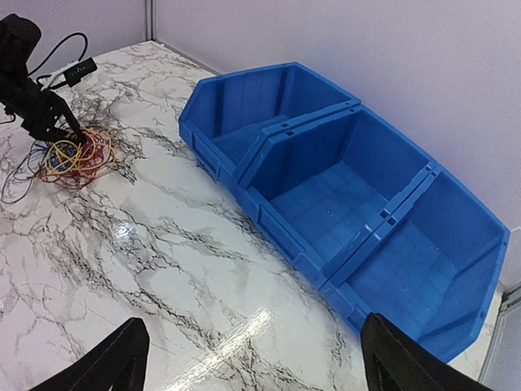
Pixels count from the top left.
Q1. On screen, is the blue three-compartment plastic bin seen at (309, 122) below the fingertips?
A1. no

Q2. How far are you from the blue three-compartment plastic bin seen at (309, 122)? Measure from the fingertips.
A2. about 29.8 centimeters

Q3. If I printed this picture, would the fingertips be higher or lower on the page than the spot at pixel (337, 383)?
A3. higher

